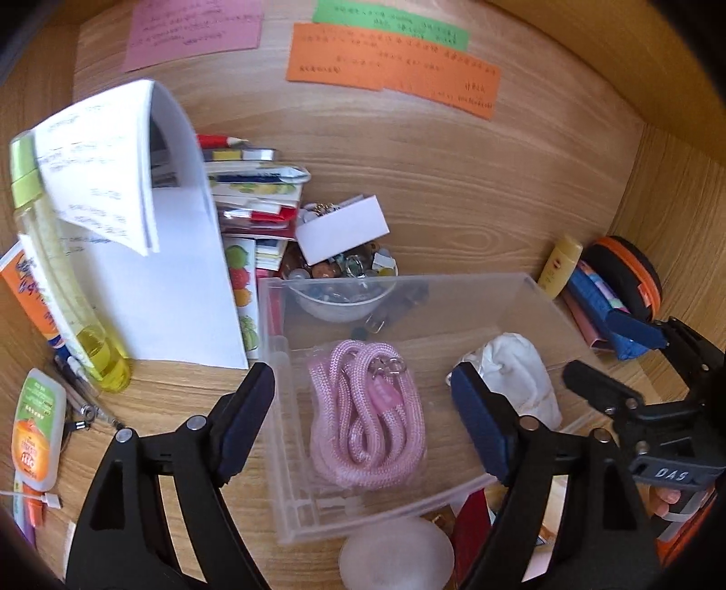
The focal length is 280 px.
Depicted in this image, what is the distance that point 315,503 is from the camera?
0.139 m

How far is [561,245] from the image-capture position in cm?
31.9

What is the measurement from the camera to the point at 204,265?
14.9cm

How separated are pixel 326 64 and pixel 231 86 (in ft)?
0.290

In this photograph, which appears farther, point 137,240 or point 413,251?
point 413,251

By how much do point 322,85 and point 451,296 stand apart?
22.7 centimetres

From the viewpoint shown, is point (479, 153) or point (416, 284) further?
point (479, 153)

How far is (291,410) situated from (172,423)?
10.0 cm

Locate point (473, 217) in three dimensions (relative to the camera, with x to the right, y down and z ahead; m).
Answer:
(0.134, -0.092, 0.309)

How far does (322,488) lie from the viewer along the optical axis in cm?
14.8

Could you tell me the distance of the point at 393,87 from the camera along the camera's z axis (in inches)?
8.07

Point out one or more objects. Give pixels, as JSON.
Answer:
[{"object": "clear bin", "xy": [405, 286]}]

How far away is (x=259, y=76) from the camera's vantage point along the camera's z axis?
0.179 meters

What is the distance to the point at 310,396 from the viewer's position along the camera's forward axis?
20.1 cm

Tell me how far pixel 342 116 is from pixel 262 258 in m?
0.152

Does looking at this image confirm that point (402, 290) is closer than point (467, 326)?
Yes

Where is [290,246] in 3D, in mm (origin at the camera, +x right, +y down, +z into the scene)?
(-60, -39, 221)

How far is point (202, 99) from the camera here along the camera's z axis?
0.585 ft
